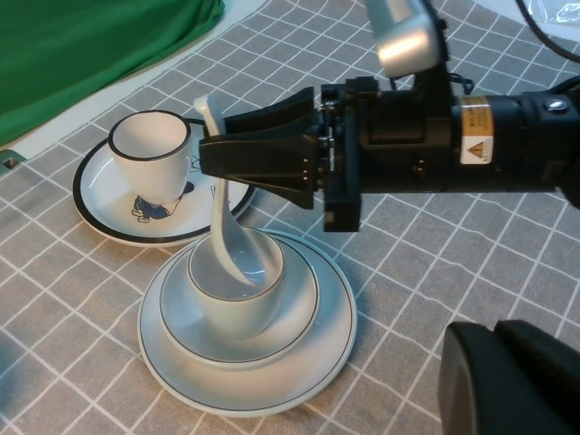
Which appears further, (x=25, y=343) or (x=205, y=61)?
(x=205, y=61)

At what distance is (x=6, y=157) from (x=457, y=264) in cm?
49.2

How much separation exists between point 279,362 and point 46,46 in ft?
1.486

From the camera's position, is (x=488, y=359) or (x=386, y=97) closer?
(x=488, y=359)

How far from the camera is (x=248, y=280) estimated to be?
389mm

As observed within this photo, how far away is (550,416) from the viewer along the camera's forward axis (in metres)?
0.085

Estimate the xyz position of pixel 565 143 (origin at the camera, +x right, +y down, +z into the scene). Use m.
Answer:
(0.147, -0.040, 0.298)

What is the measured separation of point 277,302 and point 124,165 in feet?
0.654

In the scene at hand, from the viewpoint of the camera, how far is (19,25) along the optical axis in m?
0.584

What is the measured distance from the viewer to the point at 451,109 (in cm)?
29.7

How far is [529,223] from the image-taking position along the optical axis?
1.811 feet

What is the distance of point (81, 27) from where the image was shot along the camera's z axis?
0.649 meters

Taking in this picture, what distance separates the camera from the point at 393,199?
574 millimetres

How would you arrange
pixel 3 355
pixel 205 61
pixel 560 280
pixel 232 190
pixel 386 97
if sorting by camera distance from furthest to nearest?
pixel 205 61 > pixel 232 190 > pixel 560 280 > pixel 3 355 > pixel 386 97

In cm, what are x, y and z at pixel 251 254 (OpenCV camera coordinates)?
(-2.9, 2.8, 40.7)

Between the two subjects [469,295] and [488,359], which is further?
[469,295]

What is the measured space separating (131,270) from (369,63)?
444 mm

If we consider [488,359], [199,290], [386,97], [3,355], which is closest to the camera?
[488,359]

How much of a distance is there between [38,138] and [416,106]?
489mm

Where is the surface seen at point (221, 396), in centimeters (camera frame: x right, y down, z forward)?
(-5.1, 13.3, 40.5)

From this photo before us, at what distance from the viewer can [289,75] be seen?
0.732m

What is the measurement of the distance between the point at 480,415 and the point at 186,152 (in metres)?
0.449

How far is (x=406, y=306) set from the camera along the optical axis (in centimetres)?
48.2
